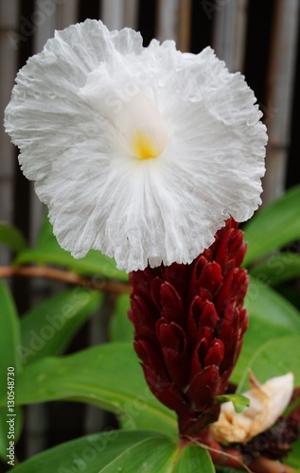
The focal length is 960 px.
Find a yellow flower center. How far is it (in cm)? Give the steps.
Location: (145, 145)
Endpoints: (132, 136), (158, 154)
Apparent size = √((158 - 132)² + (154 - 136)²) = 32 px
True size ≈ 1.0 cm
Depth = focal length · true size / apparent size = 960 · 1.0 / 32 = 30.0 cm
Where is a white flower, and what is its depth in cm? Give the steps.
Location: (135, 145)
Endpoints: (18, 73), (251, 215)
Apparent size = √((251 - 18)² + (215 - 73)²) = 273 px
True size ≈ 8.7 cm
Depth = focal length · true size / apparent size = 960 · 8.7 / 273 = 30.6 cm
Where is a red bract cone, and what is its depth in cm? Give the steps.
Location: (191, 328)
Endpoints: (182, 436), (229, 218)
Apparent size = √((229 - 182)² + (436 - 218)²) = 223 px
True size ≈ 7.7 cm
Depth = focal length · true size / apparent size = 960 · 7.7 / 223 = 33.1 cm
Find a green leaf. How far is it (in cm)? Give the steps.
Location: (98, 386)
Endpoints: (26, 367), (174, 414)
Apparent size = √((174 - 26)² + (414 - 367)²) = 155 px
True size ≈ 7.0 cm
Depth = focal length · true size / apparent size = 960 · 7.0 / 155 = 43.4 cm
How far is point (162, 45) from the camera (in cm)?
31.2
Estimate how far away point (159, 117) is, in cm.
30.8
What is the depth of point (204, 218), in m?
0.299
